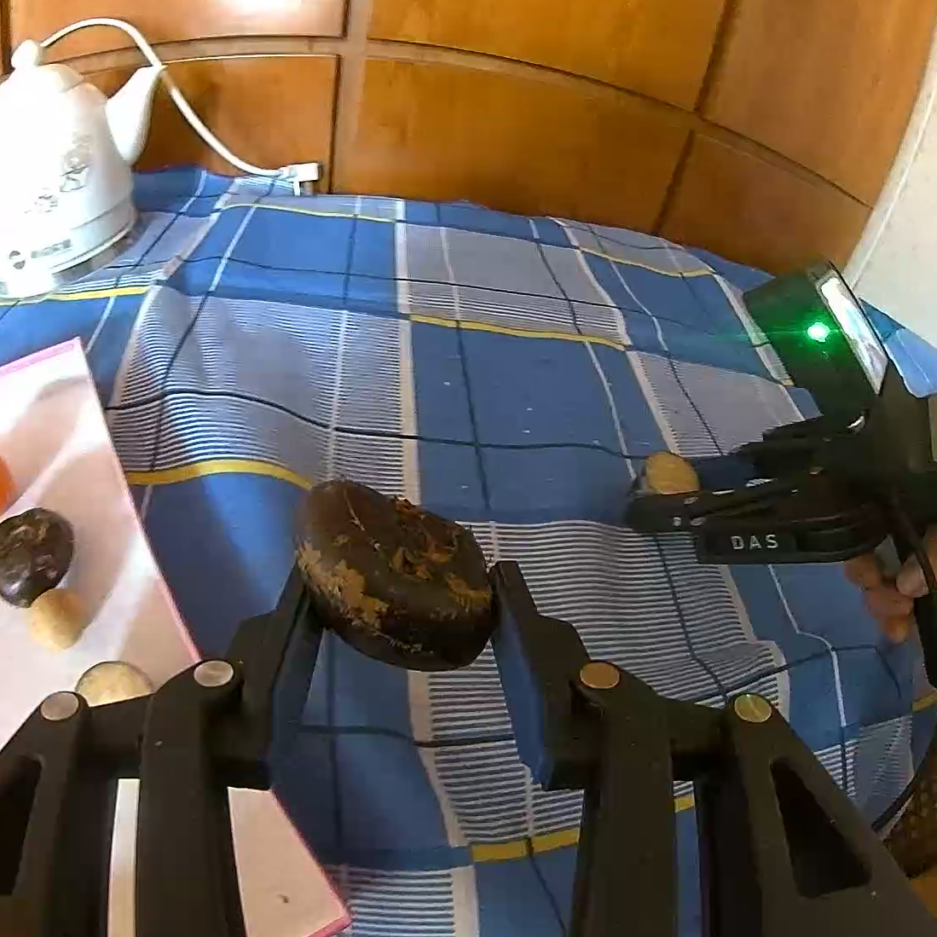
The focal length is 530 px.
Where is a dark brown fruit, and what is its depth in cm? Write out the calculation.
Location: (396, 578)
Endpoints: (298, 547), (494, 616)
Apparent span = sqrt((494 - 298)^2 + (616 - 547)^2) = 208 px
Real span ≈ 4.1 cm
Depth = focal length * real span / apparent span = 530 * 4.1 / 208 = 10.4 cm
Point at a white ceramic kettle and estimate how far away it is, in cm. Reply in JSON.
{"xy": [45, 201], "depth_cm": 28.5}
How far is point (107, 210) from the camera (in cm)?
33.6
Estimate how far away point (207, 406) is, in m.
0.246
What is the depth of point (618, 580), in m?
0.232
